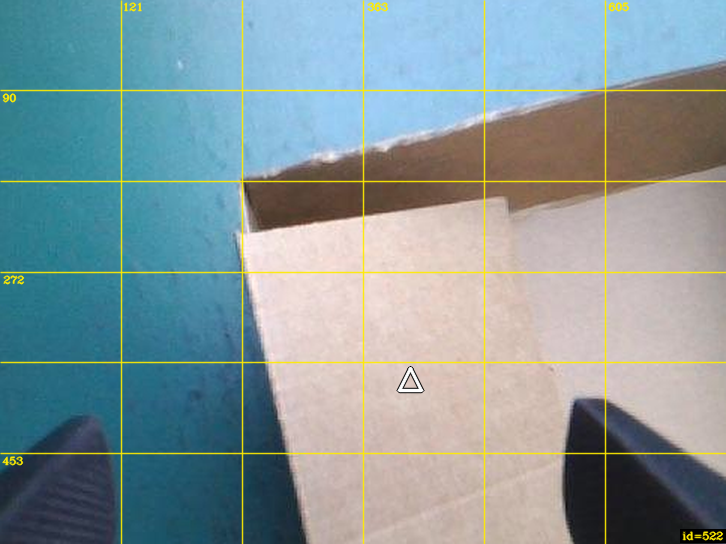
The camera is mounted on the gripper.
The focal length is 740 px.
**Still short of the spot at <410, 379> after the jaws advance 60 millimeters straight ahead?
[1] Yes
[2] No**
1

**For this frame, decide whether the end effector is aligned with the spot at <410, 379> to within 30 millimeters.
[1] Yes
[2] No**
2

